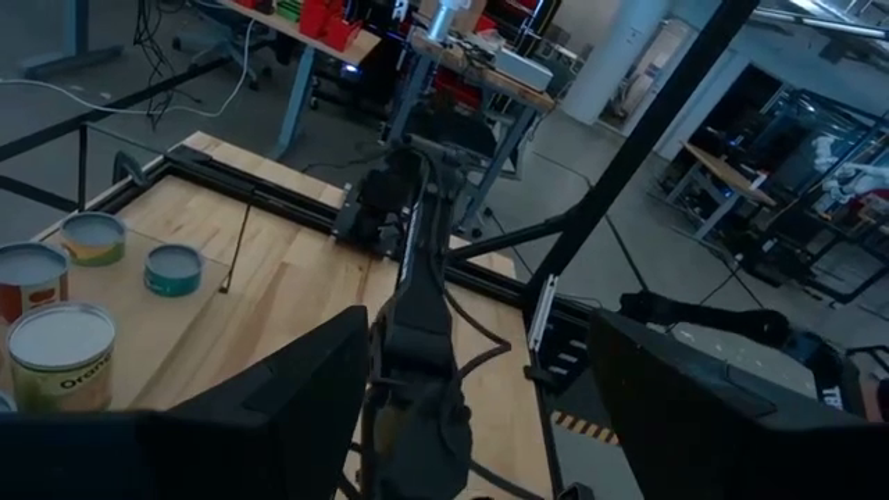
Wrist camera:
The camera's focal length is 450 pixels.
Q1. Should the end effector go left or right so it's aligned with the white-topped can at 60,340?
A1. Left

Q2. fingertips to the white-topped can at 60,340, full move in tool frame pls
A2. Left: 32.1 cm / down: 13.2 cm / forward: 21.3 cm

